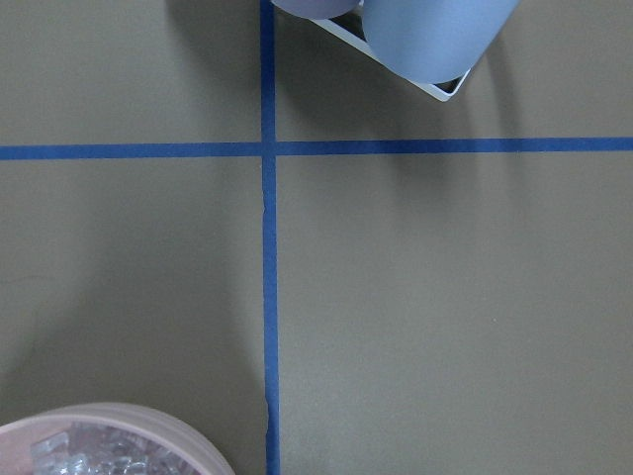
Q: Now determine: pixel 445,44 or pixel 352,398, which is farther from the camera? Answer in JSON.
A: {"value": "pixel 352,398"}
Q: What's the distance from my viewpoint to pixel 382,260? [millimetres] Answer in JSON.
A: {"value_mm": 334}
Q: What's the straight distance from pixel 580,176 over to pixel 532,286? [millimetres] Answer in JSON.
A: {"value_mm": 88}
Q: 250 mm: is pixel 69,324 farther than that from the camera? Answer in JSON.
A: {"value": true}
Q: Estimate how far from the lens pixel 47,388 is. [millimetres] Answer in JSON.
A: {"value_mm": 329}
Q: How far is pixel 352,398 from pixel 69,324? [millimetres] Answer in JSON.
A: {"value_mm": 212}
